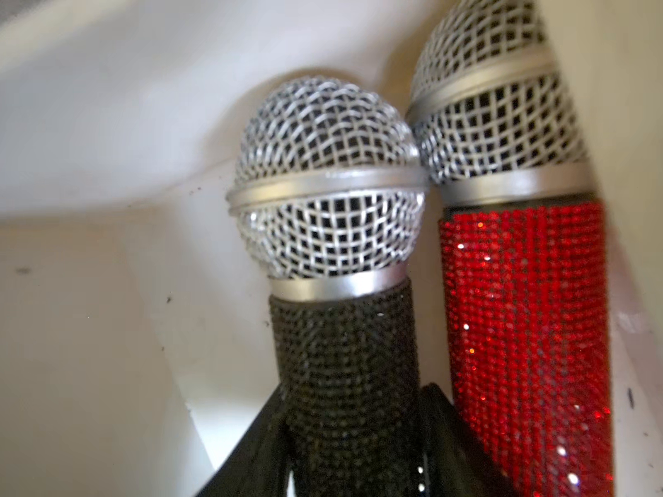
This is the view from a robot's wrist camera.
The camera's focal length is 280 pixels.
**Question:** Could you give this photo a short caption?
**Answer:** Two glittery microphones in a pale container

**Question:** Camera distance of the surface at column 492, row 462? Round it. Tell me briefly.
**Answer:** About 6 cm.

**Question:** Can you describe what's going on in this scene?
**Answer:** Two microphones with silver mesh heads lie side by side in a whitish container, one with a black studded handle and the other with a bright red one. Dark gripper fingers reach in from the bottom edge on either side of the black handle. The pale surface around them has a few small dark specks.

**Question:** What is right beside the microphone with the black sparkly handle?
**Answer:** A red sparkly microphone

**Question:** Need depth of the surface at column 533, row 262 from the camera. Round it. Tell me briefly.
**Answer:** Close to 6 cm.

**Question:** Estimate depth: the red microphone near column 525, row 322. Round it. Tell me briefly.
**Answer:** About 6 cm.

